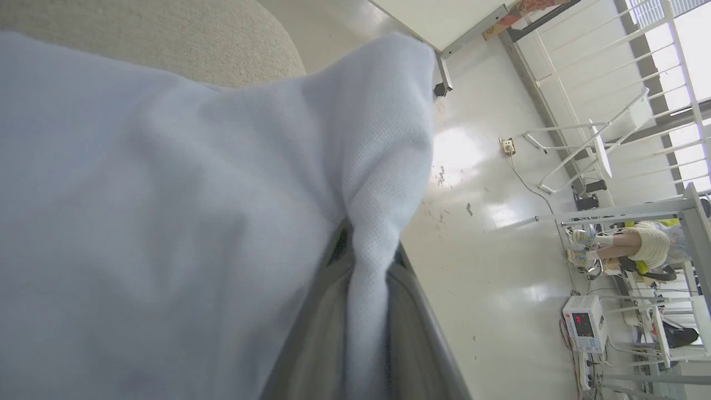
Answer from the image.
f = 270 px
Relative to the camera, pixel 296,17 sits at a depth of 85.6 cm.
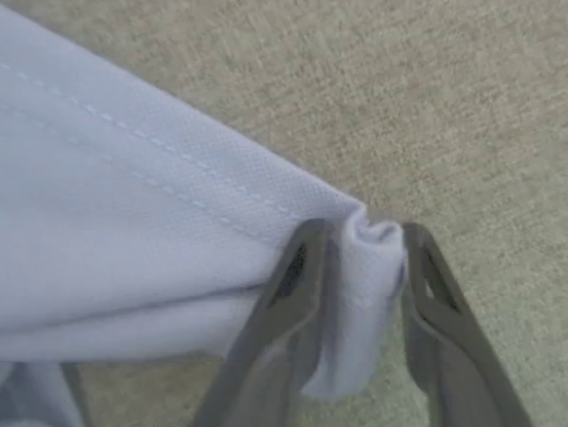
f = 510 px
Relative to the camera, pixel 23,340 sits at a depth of 10.0 cm.
